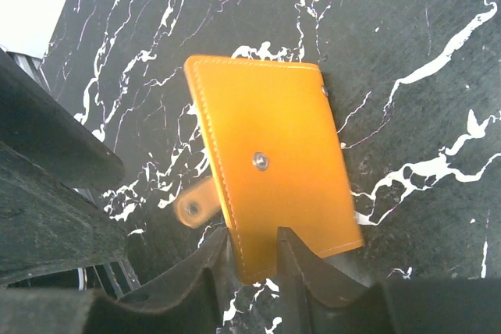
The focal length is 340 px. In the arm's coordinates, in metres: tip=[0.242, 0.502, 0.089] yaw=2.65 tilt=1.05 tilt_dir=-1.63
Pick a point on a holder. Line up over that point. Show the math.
Holder: at (269, 156)
Where the gripper would land: (253, 234)
Error right in the picture ≈ 0.000 m
Error up in the picture ≈ 0.035 m
Picture right, in the arm's axes = (cos(yaw), sin(yaw)) = (cos(2.65), sin(2.65)) = (-0.882, 0.472)
Picture up, in the arm's axes = (-sin(yaw), cos(yaw)) = (-0.472, -0.882)
Move = error right × picture right + error up × picture up = 0.000 × (-0.882, 0.472) + 0.035 × (-0.472, -0.882) = (-0.017, -0.031) m
New position = tip + move = (0.242, 0.502) + (-0.017, -0.031) = (0.225, 0.471) m
Length of the move = √((-0.017)² + (-0.031)²) = 0.035 m
Lined up before the move (within 0.02 m)? 0.035 ≥ 0.02, so no
